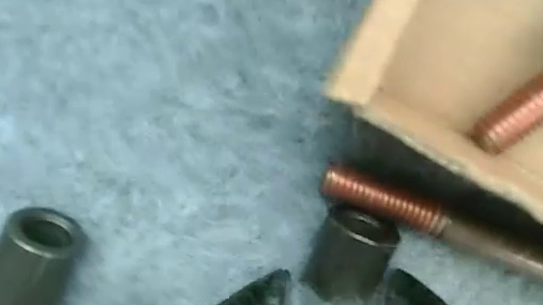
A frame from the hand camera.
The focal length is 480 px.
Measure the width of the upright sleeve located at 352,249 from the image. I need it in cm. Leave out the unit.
1.8
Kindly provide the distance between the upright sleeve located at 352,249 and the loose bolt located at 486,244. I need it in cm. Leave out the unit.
3.1
